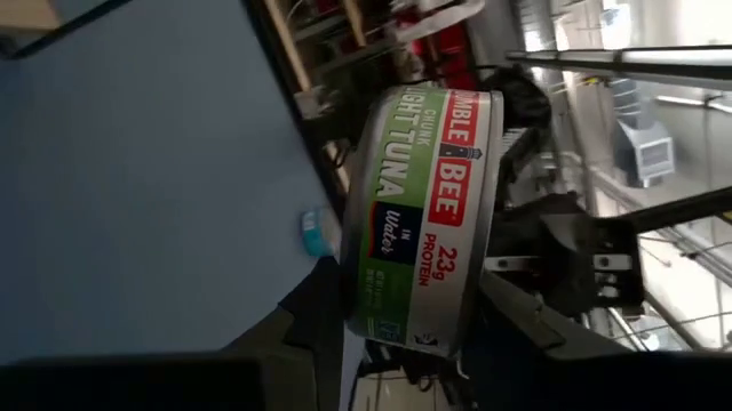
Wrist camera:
the green-labelled tuna tin_width: 0.03 m.
the green-labelled tuna tin size along longest axis: 0.07 m.
